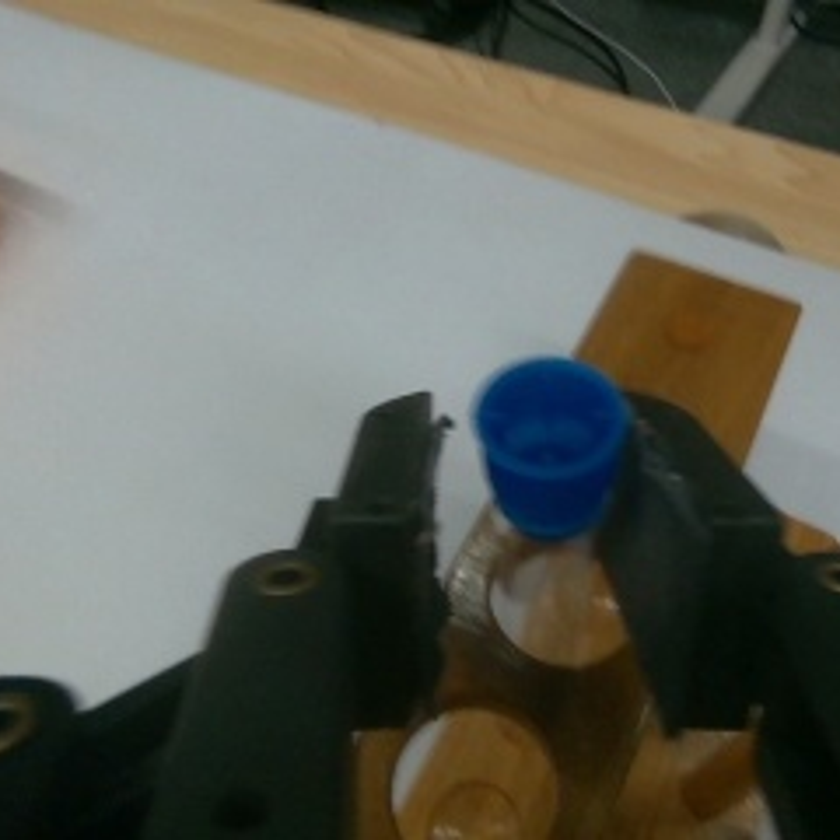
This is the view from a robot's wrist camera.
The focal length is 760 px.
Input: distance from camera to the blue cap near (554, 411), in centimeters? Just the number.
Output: 8
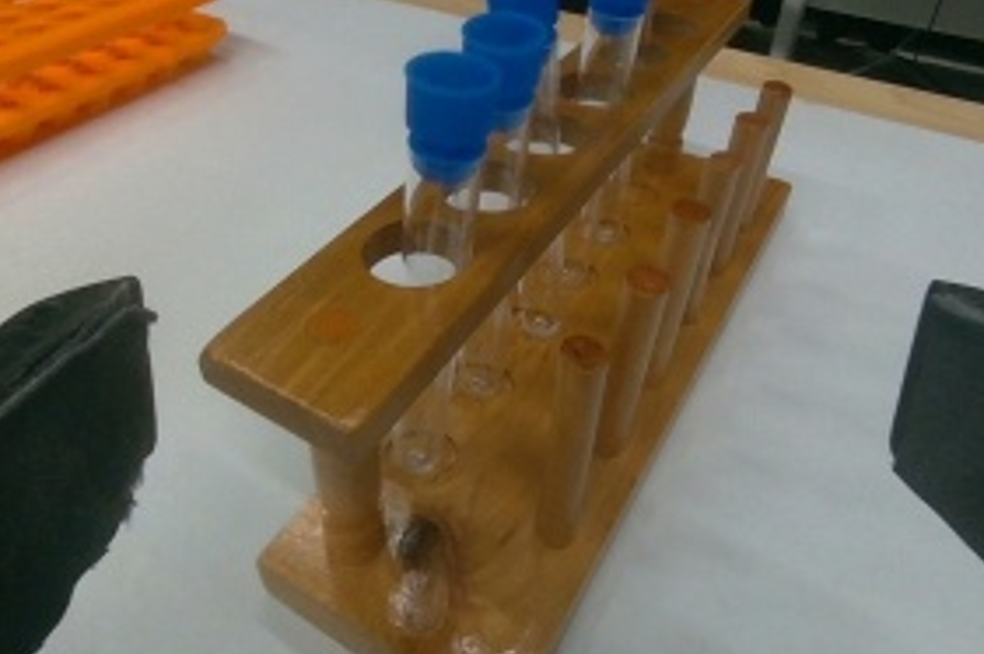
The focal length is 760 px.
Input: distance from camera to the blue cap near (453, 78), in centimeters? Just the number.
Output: 13
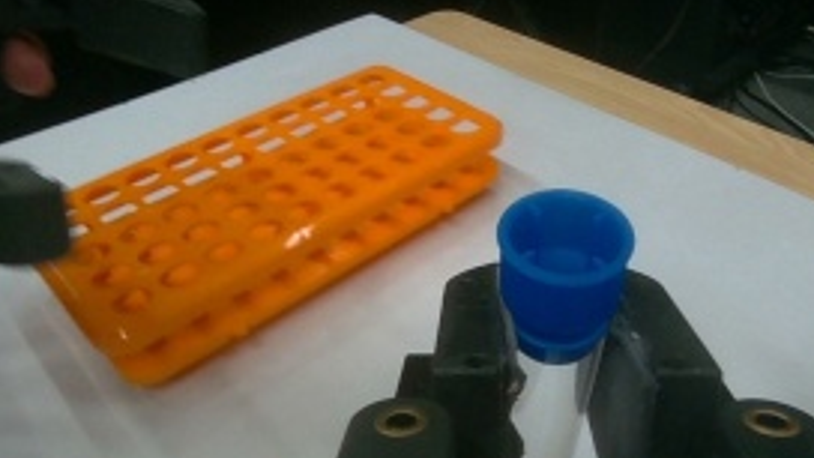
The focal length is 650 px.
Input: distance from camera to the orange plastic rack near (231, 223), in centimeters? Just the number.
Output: 32
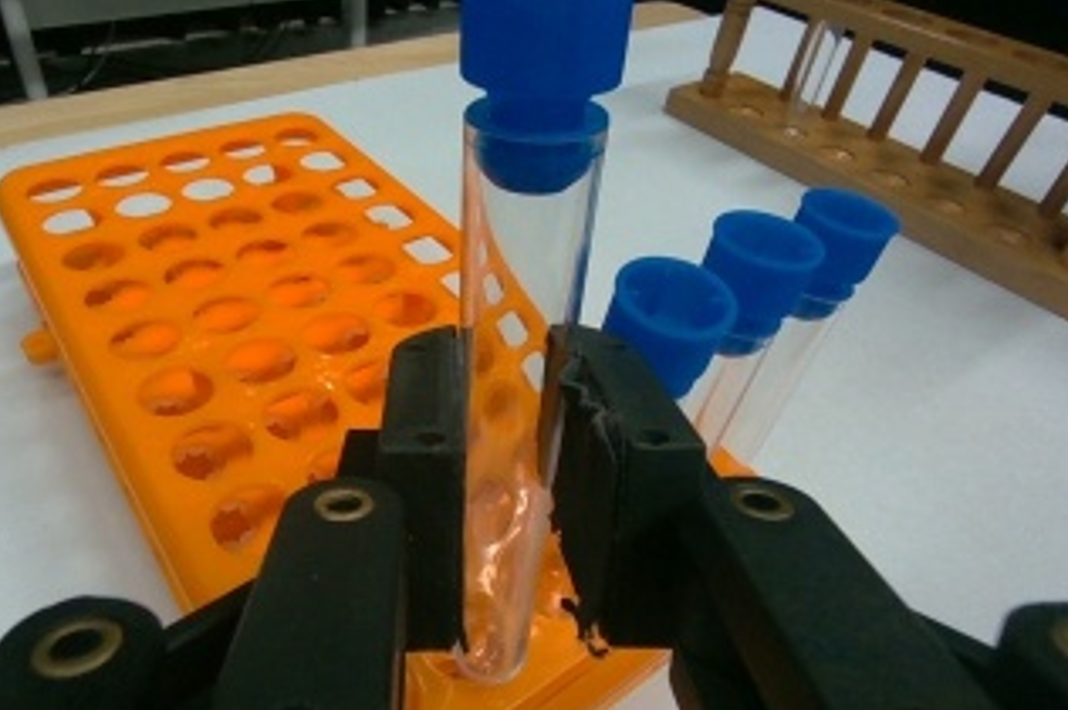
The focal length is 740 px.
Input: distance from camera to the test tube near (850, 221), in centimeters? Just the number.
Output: 12
